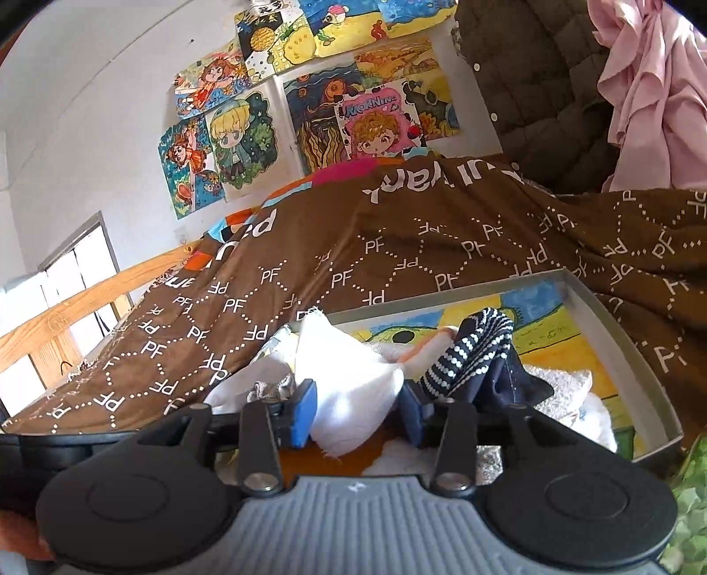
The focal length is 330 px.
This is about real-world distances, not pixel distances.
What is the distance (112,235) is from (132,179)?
0.309m

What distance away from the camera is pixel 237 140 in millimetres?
1013

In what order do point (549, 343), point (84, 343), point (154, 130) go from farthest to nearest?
1. point (84, 343)
2. point (154, 130)
3. point (549, 343)

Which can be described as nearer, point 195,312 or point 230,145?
point 195,312

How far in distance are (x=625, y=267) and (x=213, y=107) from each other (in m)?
1.292

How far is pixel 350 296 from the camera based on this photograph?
458mm

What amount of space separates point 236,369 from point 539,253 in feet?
1.362

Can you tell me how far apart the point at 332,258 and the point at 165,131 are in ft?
3.644

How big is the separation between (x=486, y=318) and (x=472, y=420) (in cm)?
9.5

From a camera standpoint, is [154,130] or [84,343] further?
[84,343]

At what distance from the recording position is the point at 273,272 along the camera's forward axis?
0.527 m

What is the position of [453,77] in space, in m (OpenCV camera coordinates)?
(0.310, -0.748, 0.842)

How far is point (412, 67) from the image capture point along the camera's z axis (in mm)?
849

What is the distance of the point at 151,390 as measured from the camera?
35.1 cm

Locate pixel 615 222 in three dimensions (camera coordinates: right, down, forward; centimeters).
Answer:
(31.5, -10.3, 30.0)

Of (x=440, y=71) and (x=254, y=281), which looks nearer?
(x=254, y=281)

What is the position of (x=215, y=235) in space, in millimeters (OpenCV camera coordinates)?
(-434, -217, 918)

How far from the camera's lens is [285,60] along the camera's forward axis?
0.879 meters

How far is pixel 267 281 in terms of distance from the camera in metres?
0.516

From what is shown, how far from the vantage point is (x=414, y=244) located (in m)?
0.466

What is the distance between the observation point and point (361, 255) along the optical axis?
499mm

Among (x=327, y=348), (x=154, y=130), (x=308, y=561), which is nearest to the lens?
(x=308, y=561)

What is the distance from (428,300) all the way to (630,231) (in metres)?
0.267
